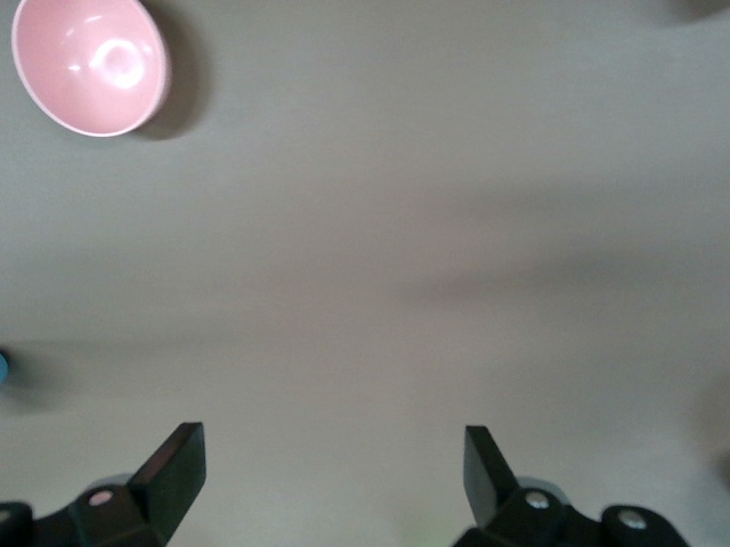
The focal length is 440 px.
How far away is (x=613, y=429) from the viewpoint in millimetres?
568

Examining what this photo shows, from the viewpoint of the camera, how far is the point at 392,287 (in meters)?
0.51

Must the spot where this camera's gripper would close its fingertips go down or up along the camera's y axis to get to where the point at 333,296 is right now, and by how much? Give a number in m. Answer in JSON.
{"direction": "up", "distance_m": 0.034}

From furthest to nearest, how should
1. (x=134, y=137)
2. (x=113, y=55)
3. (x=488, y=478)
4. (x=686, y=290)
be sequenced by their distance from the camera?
1. (x=686, y=290)
2. (x=134, y=137)
3. (x=113, y=55)
4. (x=488, y=478)

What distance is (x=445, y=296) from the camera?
516mm

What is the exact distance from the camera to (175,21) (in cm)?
43.3

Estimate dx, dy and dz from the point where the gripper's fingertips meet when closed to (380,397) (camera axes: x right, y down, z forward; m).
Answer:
(0.027, 0.095, 0.396)

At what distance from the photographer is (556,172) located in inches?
18.55

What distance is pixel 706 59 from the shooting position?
0.43 meters

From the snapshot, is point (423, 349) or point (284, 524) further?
point (284, 524)

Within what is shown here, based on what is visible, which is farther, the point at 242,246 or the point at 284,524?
the point at 284,524

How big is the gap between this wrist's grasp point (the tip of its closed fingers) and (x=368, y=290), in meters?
0.35

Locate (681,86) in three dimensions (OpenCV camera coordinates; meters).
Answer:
(0.318, -0.192, 0.443)

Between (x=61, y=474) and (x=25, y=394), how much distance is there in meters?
0.13

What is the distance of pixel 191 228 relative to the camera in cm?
49.7

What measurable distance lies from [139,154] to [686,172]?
0.59 m

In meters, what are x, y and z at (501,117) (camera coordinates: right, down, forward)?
(0.138, -0.163, 0.455)

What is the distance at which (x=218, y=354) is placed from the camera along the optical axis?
54.6 centimetres

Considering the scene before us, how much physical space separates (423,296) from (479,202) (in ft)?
0.41

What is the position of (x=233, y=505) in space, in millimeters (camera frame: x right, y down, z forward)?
(-190, 326, 620)

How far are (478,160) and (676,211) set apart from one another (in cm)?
22.9

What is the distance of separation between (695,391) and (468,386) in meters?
0.29

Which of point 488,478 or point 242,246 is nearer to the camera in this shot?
point 488,478

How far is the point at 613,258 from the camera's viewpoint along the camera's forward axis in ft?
1.64

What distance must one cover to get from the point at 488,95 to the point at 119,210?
16.54 inches

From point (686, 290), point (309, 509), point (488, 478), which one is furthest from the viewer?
point (309, 509)

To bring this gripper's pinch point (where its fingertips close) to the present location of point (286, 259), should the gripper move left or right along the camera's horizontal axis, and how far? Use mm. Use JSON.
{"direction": "left", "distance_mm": 82}
